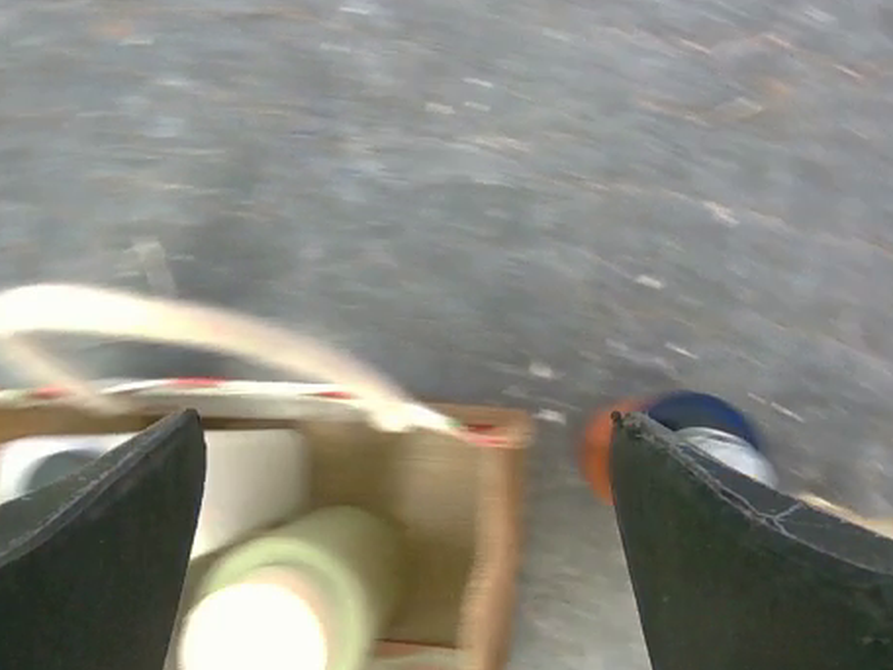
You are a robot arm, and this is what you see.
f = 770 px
Tell me the along-axis distance from the gripper's tips to the cream-capped bottle located at 277,623. 1.0 centimeters
sideways offset the cream-capped bottle located at 277,623 vs gripper Left 4.4 centimeters
